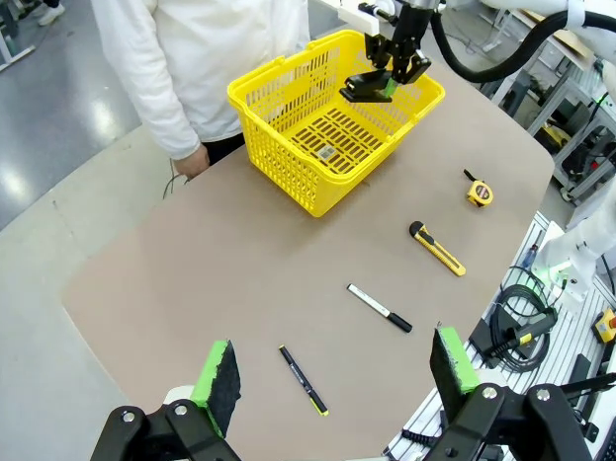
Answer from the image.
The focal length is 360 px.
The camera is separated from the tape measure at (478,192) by 29.5 inches.
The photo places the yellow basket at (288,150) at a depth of 20.1 inches.
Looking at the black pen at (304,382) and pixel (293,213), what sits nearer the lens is the black pen at (304,382).
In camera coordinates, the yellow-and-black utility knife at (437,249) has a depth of 26.7 inches.
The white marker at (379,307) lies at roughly 24.0 inches from the camera.
